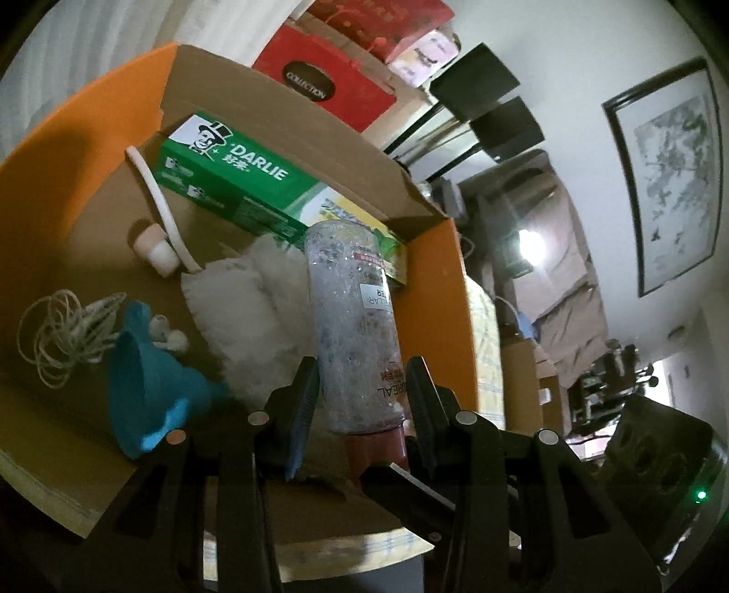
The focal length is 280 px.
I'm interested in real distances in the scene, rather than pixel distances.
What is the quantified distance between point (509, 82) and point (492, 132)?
19.4cm

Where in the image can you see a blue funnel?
[146, 378]

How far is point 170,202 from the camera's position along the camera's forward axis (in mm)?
159

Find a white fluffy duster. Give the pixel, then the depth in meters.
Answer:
(255,310), 0.132 meters

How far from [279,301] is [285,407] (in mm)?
65

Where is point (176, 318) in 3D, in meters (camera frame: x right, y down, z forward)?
(-0.108, 0.009, 0.143)

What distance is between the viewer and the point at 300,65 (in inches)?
14.24

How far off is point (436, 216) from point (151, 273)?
0.755 feet

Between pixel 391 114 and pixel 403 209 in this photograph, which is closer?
pixel 403 209

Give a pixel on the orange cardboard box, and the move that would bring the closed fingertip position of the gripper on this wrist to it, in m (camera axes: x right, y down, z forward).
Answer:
(449,292), offset (0.075, -0.043, 0.096)

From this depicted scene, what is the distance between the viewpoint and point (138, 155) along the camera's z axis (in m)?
0.133

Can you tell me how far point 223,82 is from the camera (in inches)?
5.64

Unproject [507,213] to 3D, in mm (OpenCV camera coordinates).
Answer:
(565, -338, 928)

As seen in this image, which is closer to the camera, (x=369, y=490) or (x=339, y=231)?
(x=369, y=490)

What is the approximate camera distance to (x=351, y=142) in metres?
0.192

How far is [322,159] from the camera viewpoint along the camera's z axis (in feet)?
0.659

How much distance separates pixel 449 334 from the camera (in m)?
0.207

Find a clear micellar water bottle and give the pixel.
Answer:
[355,328]

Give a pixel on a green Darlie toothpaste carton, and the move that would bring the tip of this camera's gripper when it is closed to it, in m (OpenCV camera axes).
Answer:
(255, 187), offset (-0.069, -0.112, 0.040)

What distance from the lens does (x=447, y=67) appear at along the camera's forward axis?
1.471 feet

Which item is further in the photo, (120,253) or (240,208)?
(240,208)
